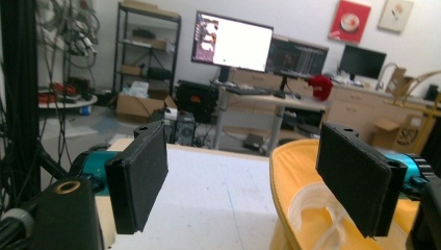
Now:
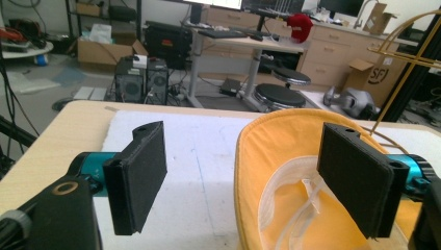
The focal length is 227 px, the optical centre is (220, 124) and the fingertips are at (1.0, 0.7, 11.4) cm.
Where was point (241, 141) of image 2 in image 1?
[273, 157]
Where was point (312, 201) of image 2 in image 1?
[337, 227]
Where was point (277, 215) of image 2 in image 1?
[304, 238]
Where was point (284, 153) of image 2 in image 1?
[308, 176]
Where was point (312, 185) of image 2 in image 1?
[335, 213]
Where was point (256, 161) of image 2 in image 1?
[285, 177]
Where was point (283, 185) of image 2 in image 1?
[309, 208]
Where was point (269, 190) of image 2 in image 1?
[297, 203]
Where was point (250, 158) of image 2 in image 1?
[280, 172]
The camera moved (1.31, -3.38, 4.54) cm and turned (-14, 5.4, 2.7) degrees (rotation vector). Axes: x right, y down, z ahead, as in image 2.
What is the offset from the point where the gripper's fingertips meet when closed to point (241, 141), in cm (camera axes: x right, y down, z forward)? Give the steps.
Same point in image 1: (273, 157)
Lens distortion: small
With the camera's turn undone = (273, 157) rotated by (14, -5.4, -2.7) degrees = (251, 99)
Parallax in y = 99 - 141 = -42 px
Pixels from centre = 99 - 124 = -25 px
Depth = (focal length * move down - pixels from centre * move ahead) / parallax = (227 * (-3.38) - (-25) * 4.54) / (-42) = (-767.26 - (-113.5)) / (-42) = -653.76 / (-42) = 15.6 cm
Right of the camera = (x - centre x) * depth / focal length = (241 - 220) * 15.6 / 227 = 1.4 cm
Down from the camera = (y - centre y) * depth / focal length = (141 - 124) * 15.6 / 227 = 1.2 cm
From the fingertips = (right, down, depth) - fingertips = (1.4, 1.2, 15.6) - (1.0, 0.7, 11.4) = (0.4, 0.5, 4.2) cm
Between the fingers? no
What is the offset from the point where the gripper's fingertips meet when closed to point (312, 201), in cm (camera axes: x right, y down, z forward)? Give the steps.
Same point in image 1: (337, 227)
Lens distortion: small
With the camera's turn undone = (337, 227) rotated by (14, -5.4, -2.7) degrees = (307, 159)
Parallax in y = 159 - 201 = -42 px
Pixels from centre = 159 - 124 = 35 px
Depth = (focal length * move down - pixels from centre * move ahead) / parallax = (227 * (-3.38) - 35 * 4.54) / (-42) = (-767.26 - 158.9) / (-42) = -926.16 / (-42) = 22.1 cm
Right of the camera = (x - centre x) * depth / focal length = (312 - 220) * 22.1 / 227 = 9.0 cm
Down from the camera = (y - centre y) * depth / focal length = (201 - 124) * 22.1 / 227 = 7.5 cm
From the fingertips = (right, down, depth) - fingertips = (9.0, 7.5, 22.1) - (1.0, 0.7, 11.4) = (8.0, 6.8, 10.7) cm
Between the fingers? no
